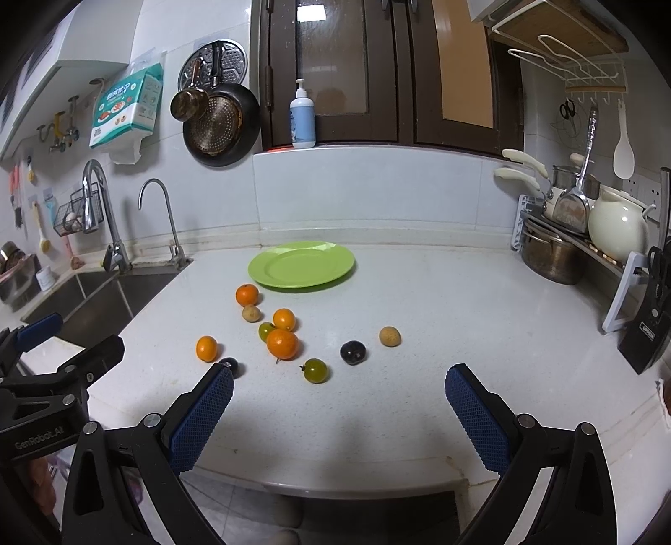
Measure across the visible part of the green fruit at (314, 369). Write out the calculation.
Physical size: about 2.9 cm
Edge pixels: (306, 361), (324, 380)
Size in pixels = sqrt((324 - 306)^2 + (380 - 361)^2) = 26 px
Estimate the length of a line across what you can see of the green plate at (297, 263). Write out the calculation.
Physical size: about 21.8 cm
Edge pixels: (248, 270), (354, 259)
Size in pixels = sqrt((354 - 248)^2 + (270 - 259)^2) = 107 px
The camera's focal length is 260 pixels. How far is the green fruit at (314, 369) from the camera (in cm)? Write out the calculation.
Distance from the camera = focal length * physical size / size in pixels = 260 * 2.9 / 26 = 29.0 cm
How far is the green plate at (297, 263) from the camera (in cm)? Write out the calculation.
Distance from the camera = focal length * physical size / size in pixels = 260 * 21.8 / 107 = 53.0 cm
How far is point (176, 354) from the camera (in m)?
0.315
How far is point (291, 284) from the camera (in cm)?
45.0
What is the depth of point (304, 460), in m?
0.198
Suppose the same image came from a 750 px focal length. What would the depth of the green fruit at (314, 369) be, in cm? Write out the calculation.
Distance from the camera = focal length * physical size / size in pixels = 750 * 2.9 / 26 = 83.7 cm
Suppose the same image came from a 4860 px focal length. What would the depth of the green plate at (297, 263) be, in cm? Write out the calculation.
Distance from the camera = focal length * physical size / size in pixels = 4860 * 21.8 / 107 = 990.2 cm
